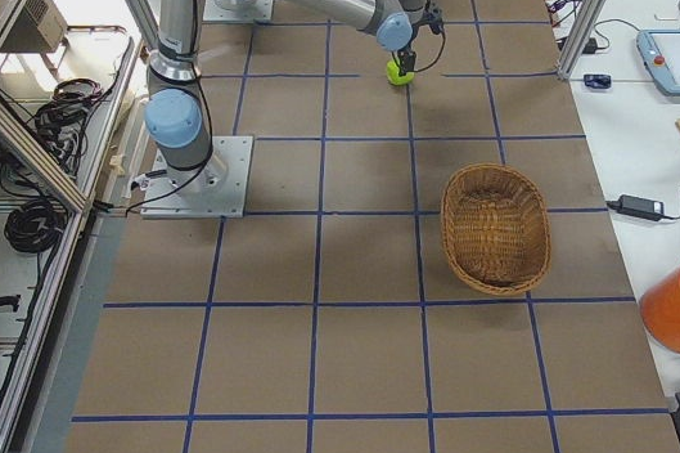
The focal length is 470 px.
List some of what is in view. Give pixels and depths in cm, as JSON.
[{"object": "black power adapter", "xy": [625, 205], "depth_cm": 125.7}, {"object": "small blue device", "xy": [595, 81], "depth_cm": 149.5}, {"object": "wicker basket", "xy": [496, 224], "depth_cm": 114.1}, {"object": "coiled black cables", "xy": [31, 227], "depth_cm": 198.4}]
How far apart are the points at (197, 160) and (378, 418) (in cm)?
70.2
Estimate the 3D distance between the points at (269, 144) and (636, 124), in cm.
108.8
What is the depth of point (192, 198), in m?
1.19
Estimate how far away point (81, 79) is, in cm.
235.1
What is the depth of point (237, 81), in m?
1.41
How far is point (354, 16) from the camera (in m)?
0.92
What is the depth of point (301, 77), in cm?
141.7
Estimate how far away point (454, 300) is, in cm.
106.6
